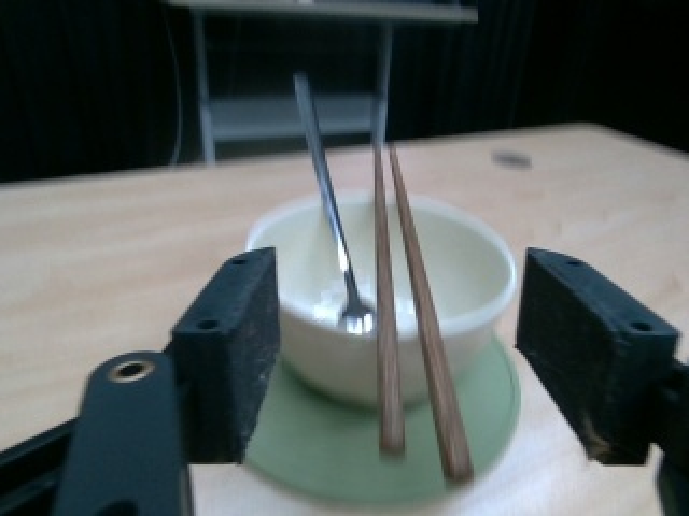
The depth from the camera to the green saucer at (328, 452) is nineteen centimetres.
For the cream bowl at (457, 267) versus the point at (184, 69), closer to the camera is the cream bowl at (457, 267).
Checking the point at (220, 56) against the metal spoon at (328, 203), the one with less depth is the metal spoon at (328, 203).
